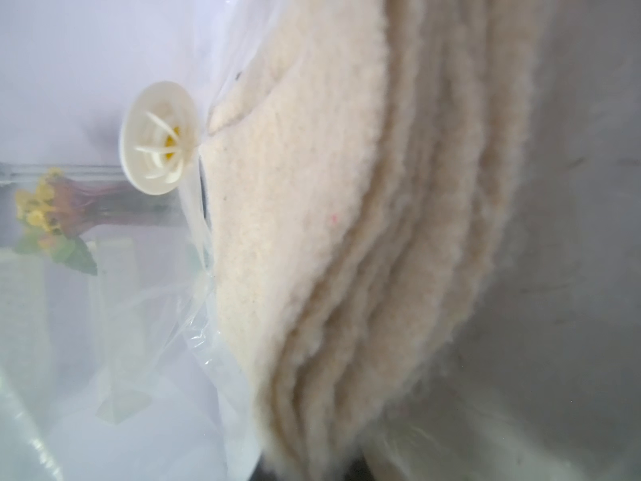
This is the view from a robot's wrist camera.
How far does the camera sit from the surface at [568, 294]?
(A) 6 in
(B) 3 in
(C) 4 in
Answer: B
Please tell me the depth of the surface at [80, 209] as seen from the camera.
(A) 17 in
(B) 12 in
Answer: A
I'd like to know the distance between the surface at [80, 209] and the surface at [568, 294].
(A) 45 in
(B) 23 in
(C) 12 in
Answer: B
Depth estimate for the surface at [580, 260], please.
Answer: 3 in
